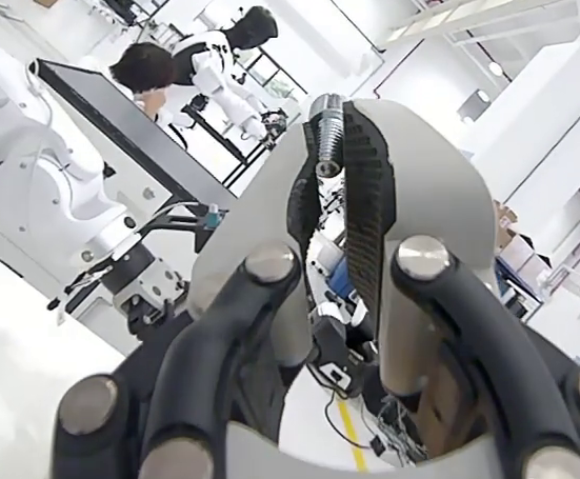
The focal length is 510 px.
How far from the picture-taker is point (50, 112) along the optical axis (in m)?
0.578

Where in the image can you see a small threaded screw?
(326, 121)

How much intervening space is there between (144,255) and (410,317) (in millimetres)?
579

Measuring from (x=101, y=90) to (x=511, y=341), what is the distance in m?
1.404

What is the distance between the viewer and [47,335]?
77.5 cm

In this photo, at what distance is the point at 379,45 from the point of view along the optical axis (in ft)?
23.712

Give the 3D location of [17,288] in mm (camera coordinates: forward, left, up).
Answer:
(794, 376, -64)

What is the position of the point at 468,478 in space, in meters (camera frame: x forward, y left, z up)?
(0.062, -0.021, -0.028)

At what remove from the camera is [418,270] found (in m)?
0.086

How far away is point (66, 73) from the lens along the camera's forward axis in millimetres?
1181

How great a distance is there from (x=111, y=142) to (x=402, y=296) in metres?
1.162

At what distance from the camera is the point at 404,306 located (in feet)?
0.286

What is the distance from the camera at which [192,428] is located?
0.070 m

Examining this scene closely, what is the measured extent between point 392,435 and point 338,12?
18.199 ft

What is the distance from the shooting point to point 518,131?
439.9 cm
